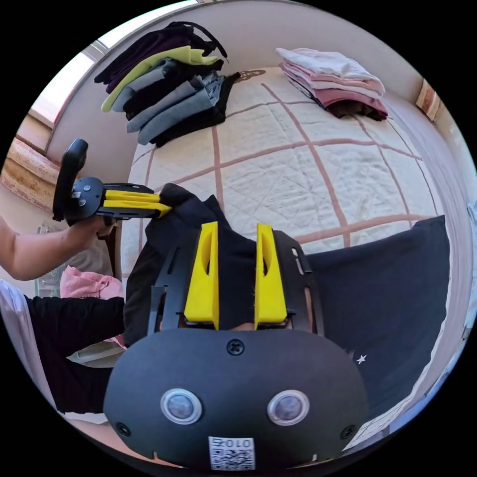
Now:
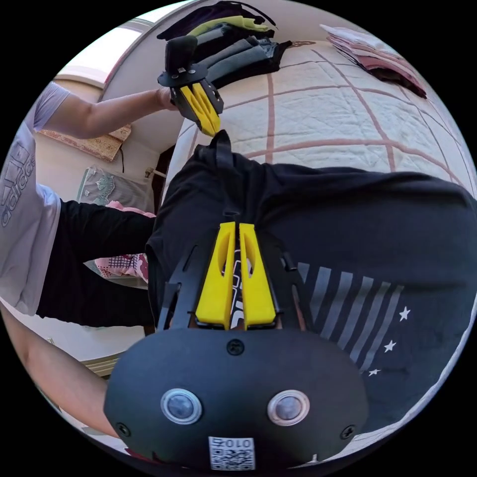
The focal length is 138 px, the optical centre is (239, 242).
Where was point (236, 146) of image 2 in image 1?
hidden
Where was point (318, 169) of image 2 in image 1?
hidden
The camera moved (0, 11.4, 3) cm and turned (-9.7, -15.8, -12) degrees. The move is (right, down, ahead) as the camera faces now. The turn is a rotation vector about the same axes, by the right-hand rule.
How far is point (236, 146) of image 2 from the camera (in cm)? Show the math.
In image 1: hidden, so can't triangulate
Depth by eye: about 20.5 cm
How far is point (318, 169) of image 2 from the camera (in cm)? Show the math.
In image 1: hidden, so can't triangulate
Depth by eye: about 13.6 cm
